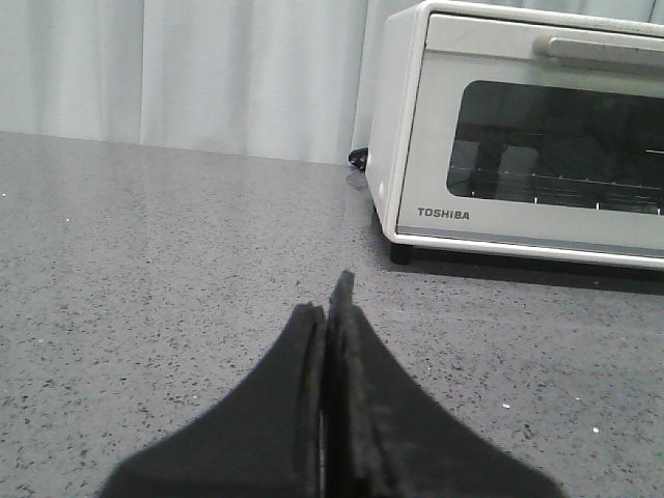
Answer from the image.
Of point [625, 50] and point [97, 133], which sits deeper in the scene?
point [97, 133]
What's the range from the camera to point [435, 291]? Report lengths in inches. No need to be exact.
15 inches
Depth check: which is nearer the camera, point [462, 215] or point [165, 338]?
point [165, 338]
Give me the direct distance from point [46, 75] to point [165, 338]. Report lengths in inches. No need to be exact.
23 inches
